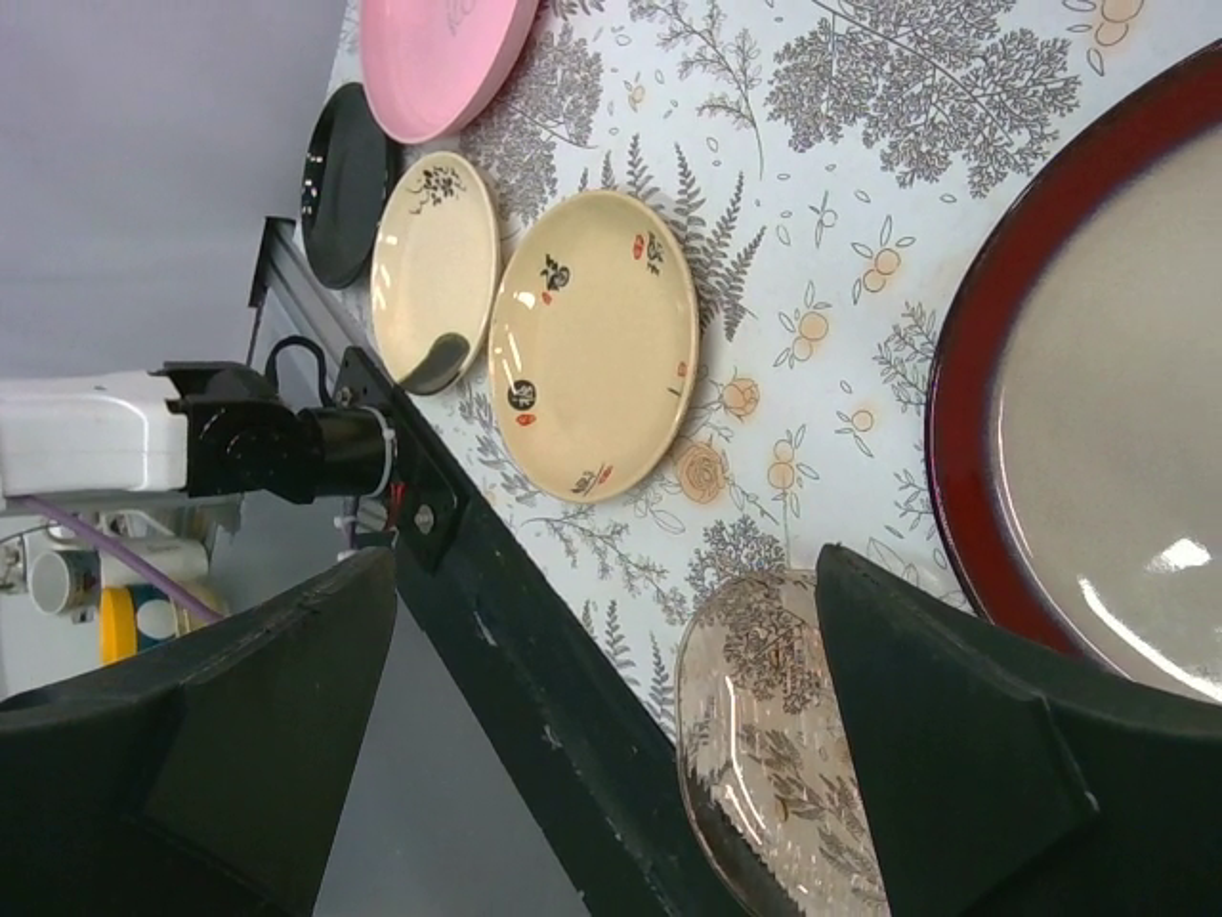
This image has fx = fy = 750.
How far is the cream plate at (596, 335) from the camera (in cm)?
36.0
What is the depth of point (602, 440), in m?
0.38
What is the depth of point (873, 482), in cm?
27.9
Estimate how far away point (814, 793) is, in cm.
29.9
